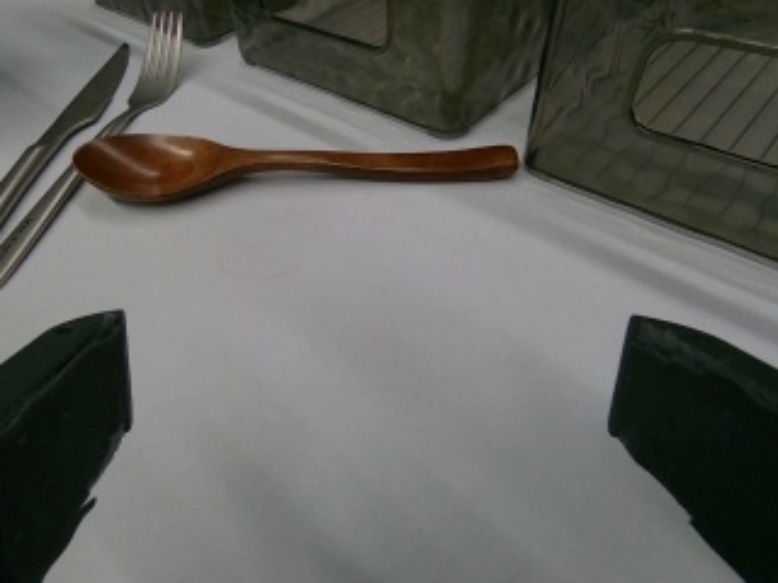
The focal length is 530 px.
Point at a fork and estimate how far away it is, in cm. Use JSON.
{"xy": [159, 66], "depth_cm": 29.7}
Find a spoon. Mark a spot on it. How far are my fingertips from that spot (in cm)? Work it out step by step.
Where the fingertips would meet: at (357, 322), depth ≈ 11.2 cm
Spoon: at (147, 166), depth ≈ 21.8 cm
Ahead = object depth − fingertip depth = 21.8 − 11.2 = 10.6 cm
Right of the fingertips ≈ -7.8 cm
Down from the fingertips ≈ -5.8 cm
Distance = √(ahead² + right² + down²) = √(10.6² + (-7.8)² + (-5.8)²) = 14.4 cm
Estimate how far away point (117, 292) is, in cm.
19.2
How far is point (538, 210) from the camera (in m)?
0.19
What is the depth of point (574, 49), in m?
0.17
